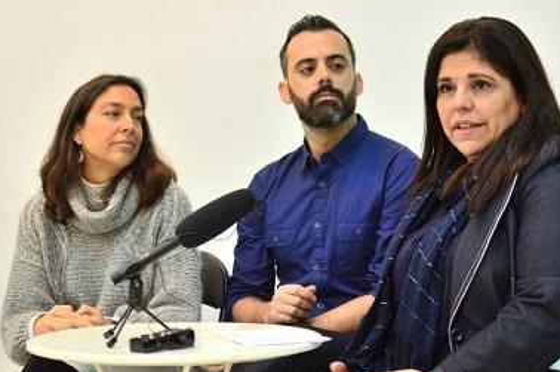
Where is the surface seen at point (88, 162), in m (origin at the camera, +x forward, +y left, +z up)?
(2.65, 0.52, 0.06)

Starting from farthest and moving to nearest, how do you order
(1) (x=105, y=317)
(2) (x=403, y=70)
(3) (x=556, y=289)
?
(2) (x=403, y=70) > (1) (x=105, y=317) > (3) (x=556, y=289)

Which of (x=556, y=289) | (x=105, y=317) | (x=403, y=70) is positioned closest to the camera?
(x=556, y=289)

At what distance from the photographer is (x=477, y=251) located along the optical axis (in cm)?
167

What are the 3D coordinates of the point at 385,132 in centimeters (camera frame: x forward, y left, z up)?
(312, -34, 17)

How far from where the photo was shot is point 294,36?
2.56m

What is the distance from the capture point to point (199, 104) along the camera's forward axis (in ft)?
10.5

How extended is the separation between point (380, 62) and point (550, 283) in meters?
1.69

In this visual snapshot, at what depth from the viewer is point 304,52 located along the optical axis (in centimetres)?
249

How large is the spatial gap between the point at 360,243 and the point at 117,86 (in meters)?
0.84

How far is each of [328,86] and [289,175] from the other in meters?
0.26

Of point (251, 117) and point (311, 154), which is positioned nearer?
point (311, 154)

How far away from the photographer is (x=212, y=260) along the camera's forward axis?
2811mm

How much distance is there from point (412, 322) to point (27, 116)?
1.94 m

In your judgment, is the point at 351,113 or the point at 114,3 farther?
the point at 114,3

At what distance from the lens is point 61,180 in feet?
8.46

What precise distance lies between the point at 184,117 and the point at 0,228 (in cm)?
73

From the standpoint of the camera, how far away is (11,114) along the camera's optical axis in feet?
10.8

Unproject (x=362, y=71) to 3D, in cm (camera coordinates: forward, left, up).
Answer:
(312, -27, 37)

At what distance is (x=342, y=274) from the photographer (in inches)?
91.6

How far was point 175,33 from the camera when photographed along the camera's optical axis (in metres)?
3.23

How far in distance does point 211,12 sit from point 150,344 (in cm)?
178

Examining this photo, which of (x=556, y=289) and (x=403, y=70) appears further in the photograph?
(x=403, y=70)
